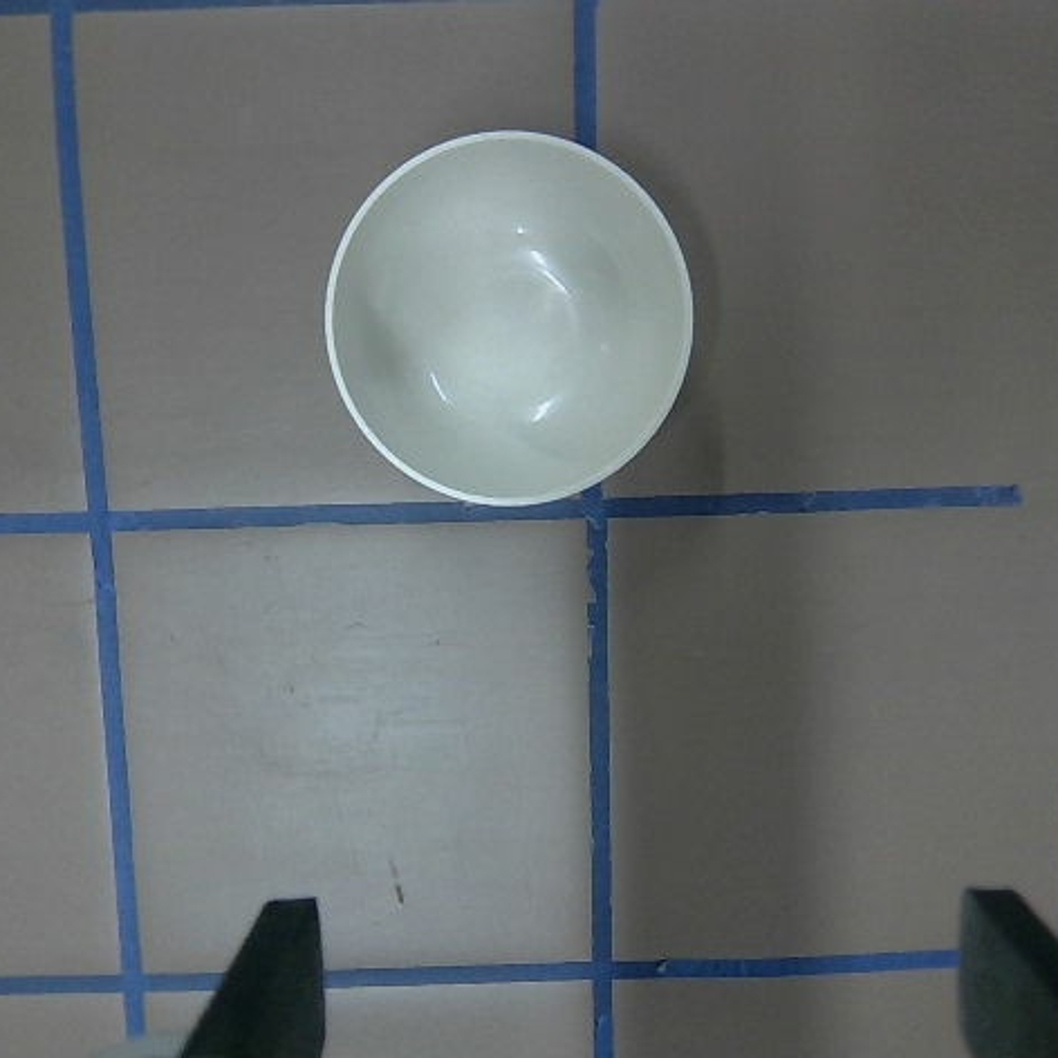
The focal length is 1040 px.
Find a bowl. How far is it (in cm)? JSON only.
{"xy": [509, 312], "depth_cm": 49.1}
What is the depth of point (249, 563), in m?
0.502
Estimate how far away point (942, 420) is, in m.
0.498
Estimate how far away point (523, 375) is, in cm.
49.5
